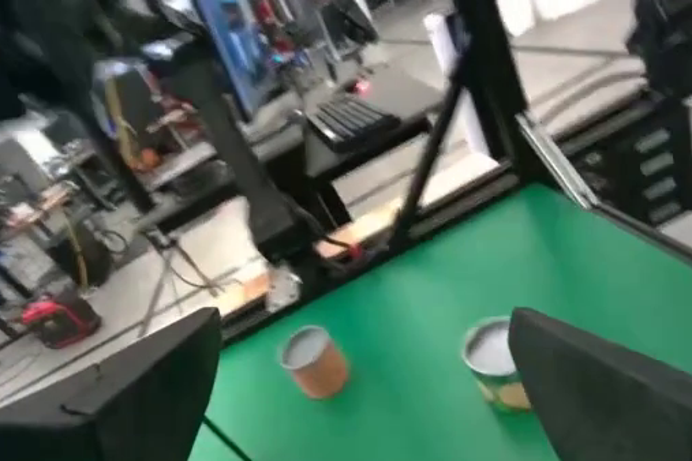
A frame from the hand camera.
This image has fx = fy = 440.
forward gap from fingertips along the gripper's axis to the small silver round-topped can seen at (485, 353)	23.8 centimeters
